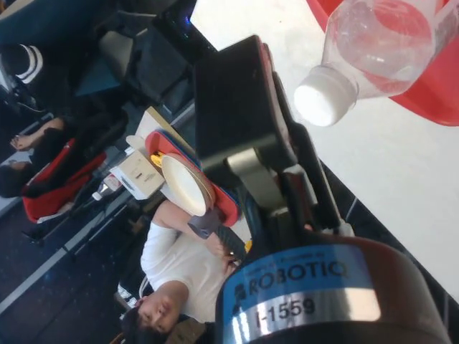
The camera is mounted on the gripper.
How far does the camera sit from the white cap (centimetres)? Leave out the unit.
25
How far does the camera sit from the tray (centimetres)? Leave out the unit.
47
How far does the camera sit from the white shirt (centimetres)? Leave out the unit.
195
